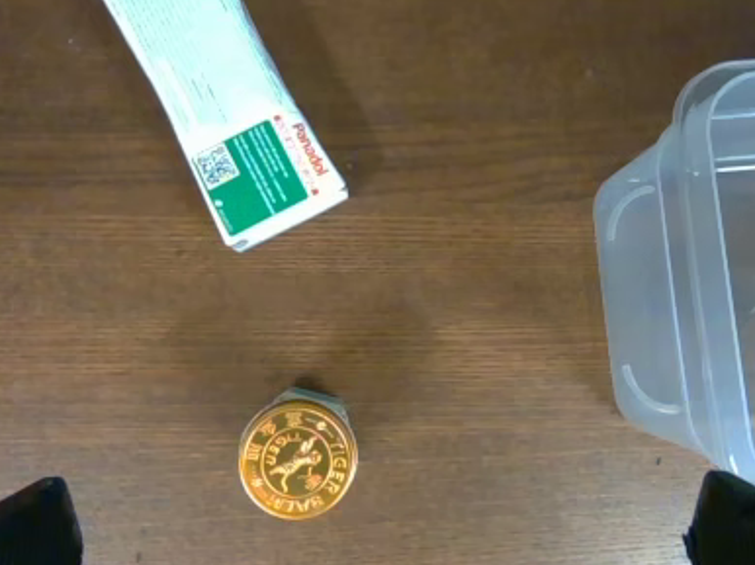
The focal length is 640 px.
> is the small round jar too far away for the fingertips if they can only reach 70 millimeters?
Yes.
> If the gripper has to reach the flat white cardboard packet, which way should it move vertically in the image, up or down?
Up.
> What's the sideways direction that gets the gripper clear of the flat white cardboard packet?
Right.
